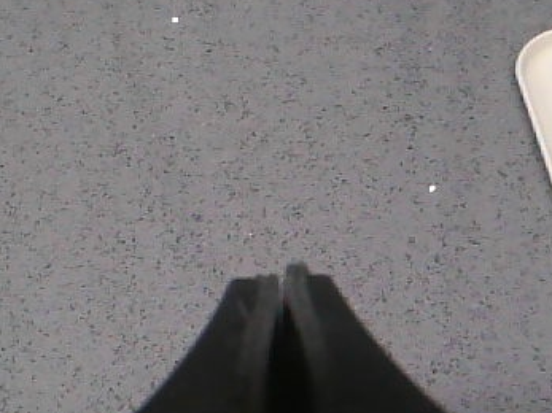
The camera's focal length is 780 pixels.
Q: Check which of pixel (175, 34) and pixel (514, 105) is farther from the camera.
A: Pixel (175, 34)
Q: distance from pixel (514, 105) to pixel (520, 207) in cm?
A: Approx. 7.4 centimeters
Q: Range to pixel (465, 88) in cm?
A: Approx. 50.0 centimeters
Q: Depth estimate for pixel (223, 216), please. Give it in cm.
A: Approx. 48.1 centimeters
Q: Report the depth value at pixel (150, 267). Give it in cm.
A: Approx. 47.1 centimeters
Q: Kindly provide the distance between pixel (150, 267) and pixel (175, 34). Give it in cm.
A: Approx. 19.1 centimeters
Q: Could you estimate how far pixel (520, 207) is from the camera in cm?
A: Approx. 44.9 centimeters
